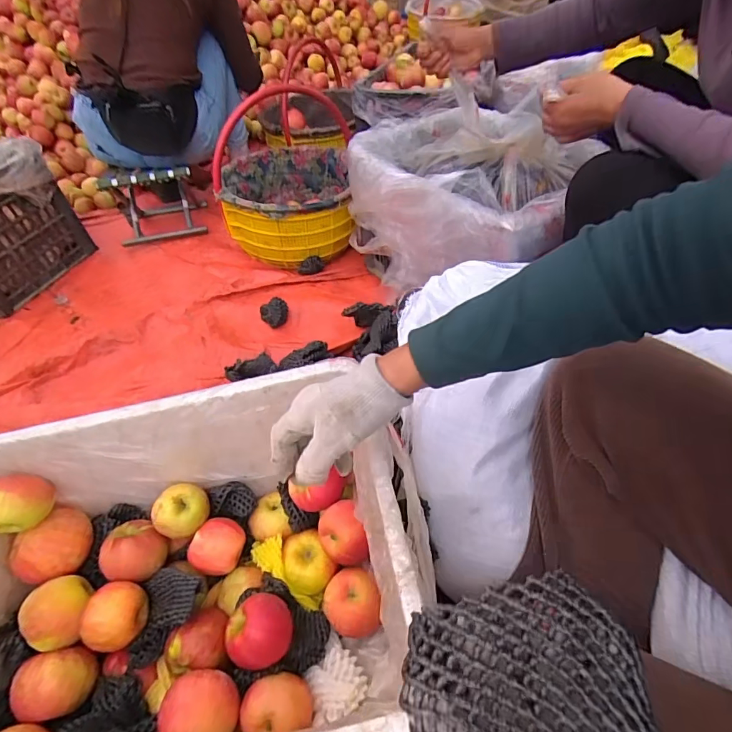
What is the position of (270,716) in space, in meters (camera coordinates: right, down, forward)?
(-0.096, 0.351, 0.447)

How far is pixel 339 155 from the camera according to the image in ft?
4.03

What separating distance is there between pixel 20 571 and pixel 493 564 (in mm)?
538

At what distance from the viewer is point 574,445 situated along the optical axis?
0.42 m

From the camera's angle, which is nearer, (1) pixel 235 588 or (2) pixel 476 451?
(2) pixel 476 451

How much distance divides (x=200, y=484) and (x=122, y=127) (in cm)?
104.4

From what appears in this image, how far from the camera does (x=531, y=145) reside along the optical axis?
32.16 inches

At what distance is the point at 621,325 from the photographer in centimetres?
30.7

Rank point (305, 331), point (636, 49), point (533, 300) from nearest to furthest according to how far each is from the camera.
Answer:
point (533, 300)
point (305, 331)
point (636, 49)

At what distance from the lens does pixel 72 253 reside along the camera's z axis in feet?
4.35

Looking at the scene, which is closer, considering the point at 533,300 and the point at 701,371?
the point at 533,300

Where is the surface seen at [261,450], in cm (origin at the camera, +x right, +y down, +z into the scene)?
(-13.5, 10.9, 57.7)

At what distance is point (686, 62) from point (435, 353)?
1.38 m

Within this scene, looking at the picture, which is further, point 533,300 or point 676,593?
point 676,593

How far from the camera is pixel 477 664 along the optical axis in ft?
0.68

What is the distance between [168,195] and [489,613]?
1746 millimetres

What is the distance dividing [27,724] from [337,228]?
1.00 meters

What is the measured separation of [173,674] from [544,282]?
0.56m

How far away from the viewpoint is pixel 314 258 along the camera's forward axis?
44.51 inches

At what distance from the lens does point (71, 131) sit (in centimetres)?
174.2

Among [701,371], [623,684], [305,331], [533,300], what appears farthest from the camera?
[305,331]

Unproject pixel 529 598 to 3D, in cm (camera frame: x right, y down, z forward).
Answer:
(8.4, 11.9, 22.9)

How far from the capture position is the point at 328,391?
1.185 feet
